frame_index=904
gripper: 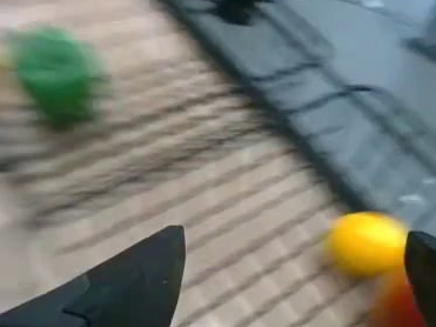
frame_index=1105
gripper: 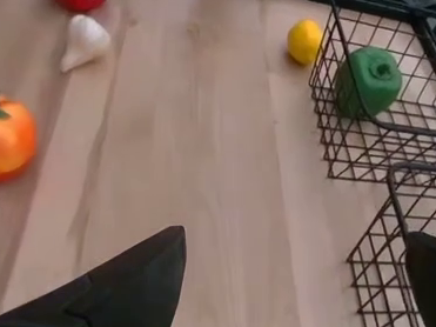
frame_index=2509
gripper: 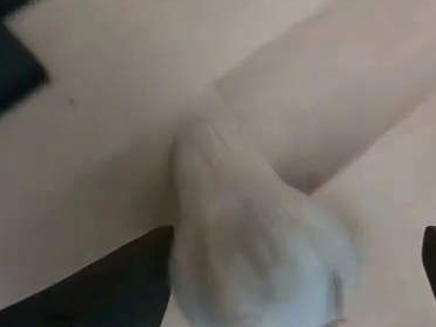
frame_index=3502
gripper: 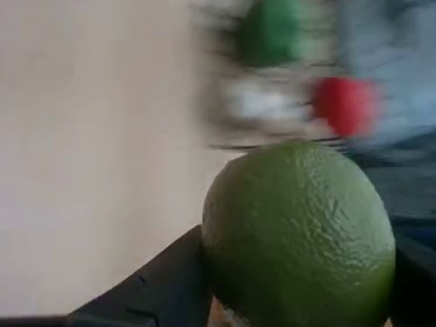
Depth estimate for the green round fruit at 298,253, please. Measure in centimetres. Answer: The green round fruit at 298,253 sits about 7.4 centimeters away.
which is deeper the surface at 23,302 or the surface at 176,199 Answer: Looks like the surface at 176,199.
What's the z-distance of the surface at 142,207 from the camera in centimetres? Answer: 29.2 centimeters or so.
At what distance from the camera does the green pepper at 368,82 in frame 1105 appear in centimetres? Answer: About 43.9 centimeters from the camera.
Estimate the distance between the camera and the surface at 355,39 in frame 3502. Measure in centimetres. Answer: It's roughly 285.9 centimeters from the lens.
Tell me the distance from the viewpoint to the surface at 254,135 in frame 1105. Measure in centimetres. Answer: 44.5 centimeters from the camera.
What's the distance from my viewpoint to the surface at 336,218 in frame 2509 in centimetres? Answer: I'd estimate 12.5 centimeters.
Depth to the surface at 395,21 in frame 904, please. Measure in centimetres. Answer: 237.5 centimeters, roughly.
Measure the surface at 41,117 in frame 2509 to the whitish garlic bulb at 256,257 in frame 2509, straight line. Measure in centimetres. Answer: Roughly 7.5 centimeters.
